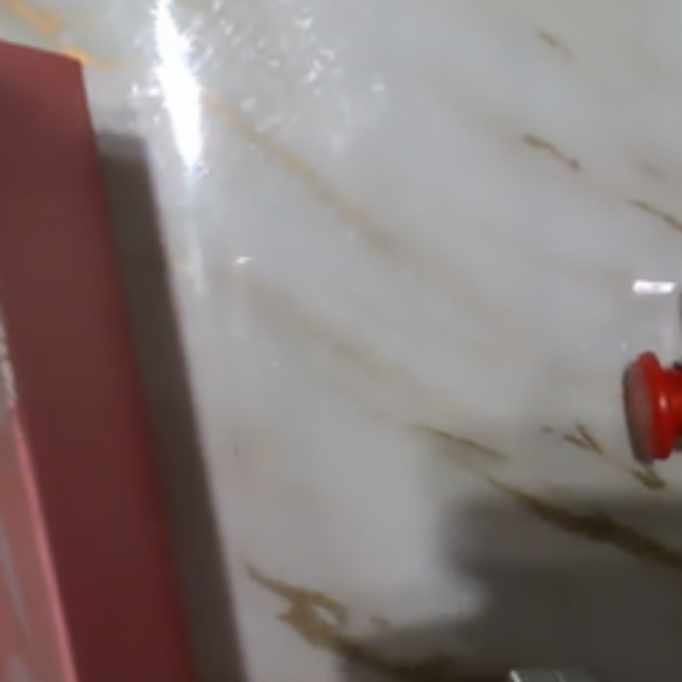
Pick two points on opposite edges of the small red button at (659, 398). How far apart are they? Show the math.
Real size ~ 3.4 cm
Endpoints: (653, 352), (668, 457)
Size in the image = sqrt((668 - 653)**2 + (457 - 352)**2) = 106 px
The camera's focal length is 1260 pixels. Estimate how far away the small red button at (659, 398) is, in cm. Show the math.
Distance = focal length * real size / size in the image = 1260 * 3.4 / 106 = 40.4 cm
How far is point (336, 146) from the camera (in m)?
0.431
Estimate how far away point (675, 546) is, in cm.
45.0
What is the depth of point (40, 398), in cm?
37.7
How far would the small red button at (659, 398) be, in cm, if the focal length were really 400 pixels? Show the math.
Distance = focal length * real size / size in the image = 400 * 3.4 / 106 = 12.8 cm
